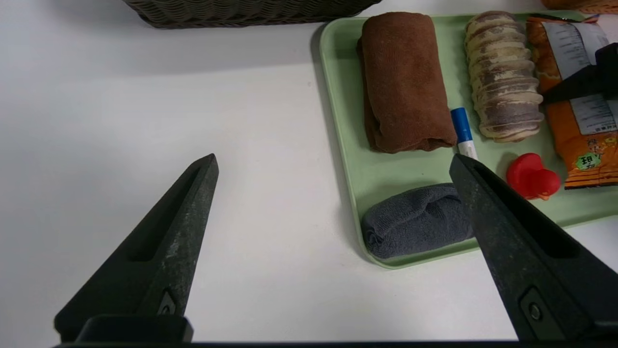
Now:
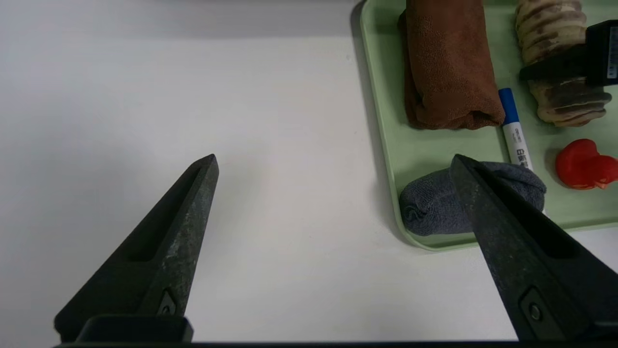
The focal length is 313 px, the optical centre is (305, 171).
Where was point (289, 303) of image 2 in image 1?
[261, 328]
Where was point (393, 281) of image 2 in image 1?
[358, 299]
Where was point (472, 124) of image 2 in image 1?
[428, 147]
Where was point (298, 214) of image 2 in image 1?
[266, 243]
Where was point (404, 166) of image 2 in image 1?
[365, 189]
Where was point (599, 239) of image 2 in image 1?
hidden
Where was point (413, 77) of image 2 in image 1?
[371, 104]
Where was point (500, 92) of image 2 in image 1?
[453, 113]
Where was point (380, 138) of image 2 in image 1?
[342, 163]
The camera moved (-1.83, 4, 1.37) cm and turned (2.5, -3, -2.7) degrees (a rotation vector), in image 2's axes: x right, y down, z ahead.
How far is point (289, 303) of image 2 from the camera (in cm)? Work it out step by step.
In image 1: (261, 328)
Lens distortion: small
Corrected for the turn = (261, 328) rotated by (-2.5, 3, 2.7) degrees = (269, 342)
Parallax in y = 342 - 303 = 39 px
Pixels from centre = 342 - 171 = 171 px
Depth = (focal length · move down - pixels from centre · move ahead) / parallax = (313 · 4 - 171 · 1.37) / 39 = (1252 - 234.27) / 39 = 1017.73 / 39 = 26.1 cm
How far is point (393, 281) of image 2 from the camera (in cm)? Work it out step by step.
In image 1: (358, 299)
Lens distortion: small
Corrected for the turn = (358, 299) rotated by (-2.5, 3, 2.7) degrees = (370, 319)
Parallax in y = 319 - 281 = 38 px
Pixels from centre = 319 - 171 = 148 px
Depth = (focal length · move down - pixels from centre · move ahead) / parallax = (313 · 4 - 148 · 1.37) / 38 = (1252 - 202.76) / 38 = 1049.24 / 38 = 27.6 cm
